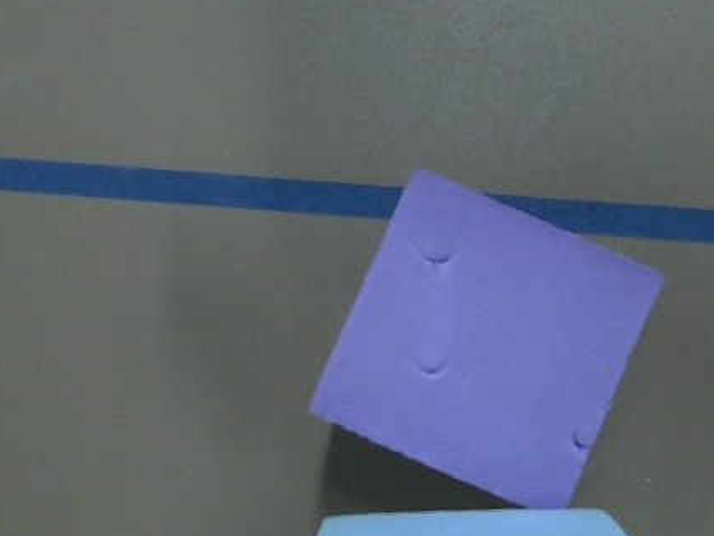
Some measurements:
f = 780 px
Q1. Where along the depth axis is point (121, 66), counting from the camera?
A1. Depth: 244 mm.

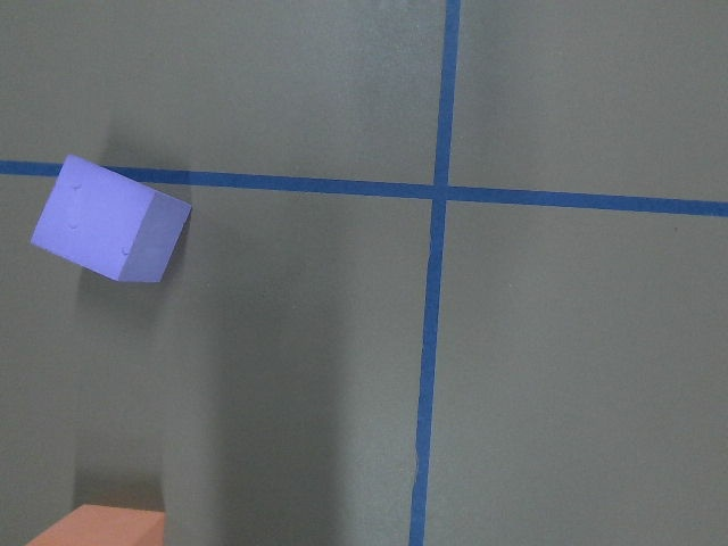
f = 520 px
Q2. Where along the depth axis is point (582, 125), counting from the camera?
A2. Depth: 367 mm.

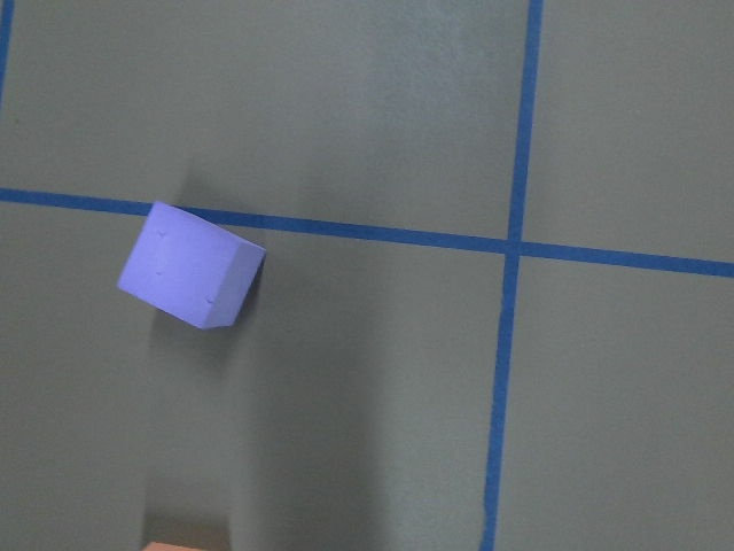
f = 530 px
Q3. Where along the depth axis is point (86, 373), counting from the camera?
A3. Depth: 393 mm.

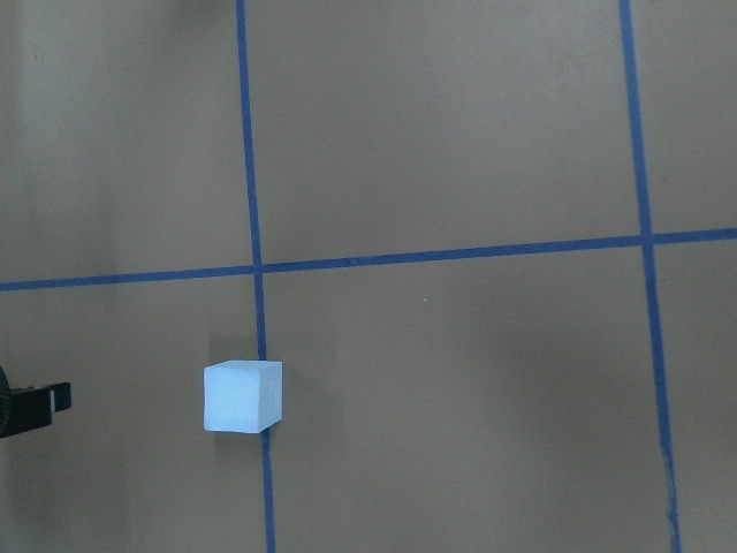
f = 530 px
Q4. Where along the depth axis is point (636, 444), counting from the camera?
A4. Depth: 496 mm.

